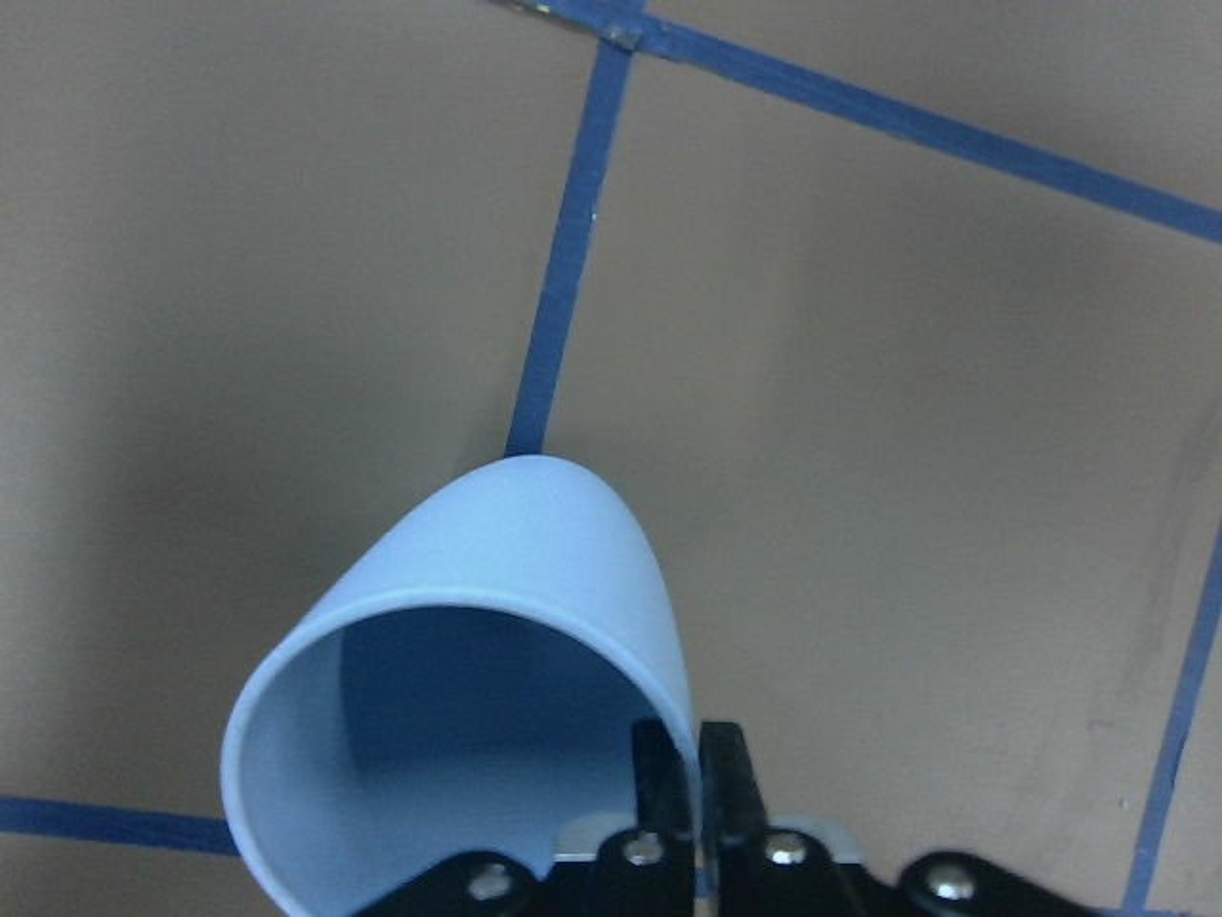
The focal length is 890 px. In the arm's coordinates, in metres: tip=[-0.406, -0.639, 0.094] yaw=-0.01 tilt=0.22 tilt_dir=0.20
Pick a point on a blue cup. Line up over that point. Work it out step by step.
Blue cup: pixel (503, 631)
Going straight down, the gripper lands at: (626, 694)
Error right in the picture: about -0.025 m
Error up in the picture: about 0.007 m
Picture right, in the arm's axes = (cos(yaw), sin(yaw)) = (cos(-0.01), sin(-0.01)) = (1.000, -0.010)
Picture up, in the arm's axes = (-sin(yaw), cos(yaw)) = (0.010, 1.000)
Move = error right * picture right + error up * picture up = -0.025 * (1.000, -0.010) + 0.007 * (0.010, 1.000) = (-0.025, 0.007) m
Goal = tip + move = (-0.406, -0.639) + (-0.025, 0.007) = (-0.431, -0.632) m
Distance to move = sqrt((-0.025)^2 + 0.007^2) = 0.026 m
Lined up already (within 0.02 m)? 0.026 >= 0.02, so no
